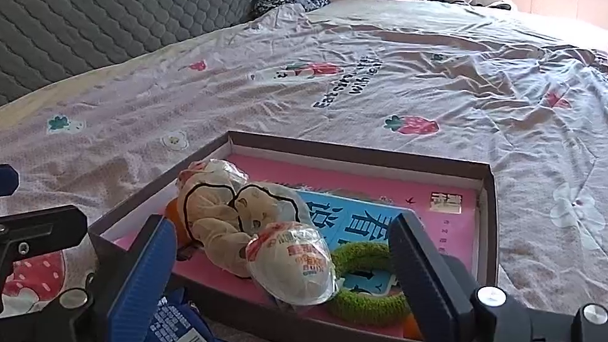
Across, is the wrapped snack seen at (x=289, y=260) bigger than 2 cm? Answer: Yes
So which is further, the shallow grey box seen at (x=352, y=337) or the cloth toy seen at (x=225, y=214)? Answer: cloth toy
